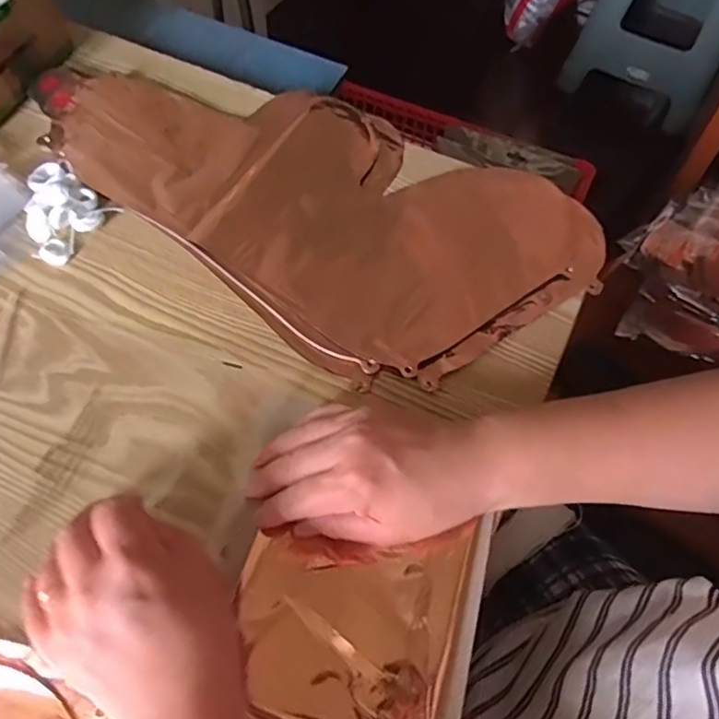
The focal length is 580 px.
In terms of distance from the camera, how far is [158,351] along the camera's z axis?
1.352 feet

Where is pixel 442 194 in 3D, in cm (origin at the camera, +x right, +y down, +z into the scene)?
(6.8, -13.6, 48.7)

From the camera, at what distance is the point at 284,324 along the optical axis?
1.392 ft

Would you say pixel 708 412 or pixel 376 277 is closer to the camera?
pixel 708 412

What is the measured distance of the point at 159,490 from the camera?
36.1cm

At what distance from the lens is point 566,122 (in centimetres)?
190.1

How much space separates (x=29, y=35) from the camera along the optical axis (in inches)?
19.99

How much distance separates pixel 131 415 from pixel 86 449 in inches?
1.39

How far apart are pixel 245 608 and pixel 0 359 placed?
0.25m

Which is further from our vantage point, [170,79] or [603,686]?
[170,79]

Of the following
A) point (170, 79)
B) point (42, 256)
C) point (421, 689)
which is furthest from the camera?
point (170, 79)

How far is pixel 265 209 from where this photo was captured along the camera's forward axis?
47.0cm

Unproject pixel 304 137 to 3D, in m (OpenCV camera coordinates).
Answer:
(-0.046, -0.186, 0.497)

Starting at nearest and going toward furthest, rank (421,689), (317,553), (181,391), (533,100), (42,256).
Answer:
(421,689), (317,553), (181,391), (42,256), (533,100)

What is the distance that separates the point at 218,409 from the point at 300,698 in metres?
0.18

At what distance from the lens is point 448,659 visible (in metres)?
0.32

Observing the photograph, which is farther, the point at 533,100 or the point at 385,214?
the point at 533,100

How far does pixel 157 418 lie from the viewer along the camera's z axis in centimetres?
38.8

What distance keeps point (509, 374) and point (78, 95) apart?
438 mm

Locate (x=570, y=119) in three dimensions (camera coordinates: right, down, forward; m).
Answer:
(0.663, -0.755, 1.884)

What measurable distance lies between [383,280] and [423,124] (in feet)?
1.89

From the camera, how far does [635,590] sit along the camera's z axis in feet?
1.27

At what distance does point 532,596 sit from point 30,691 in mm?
397
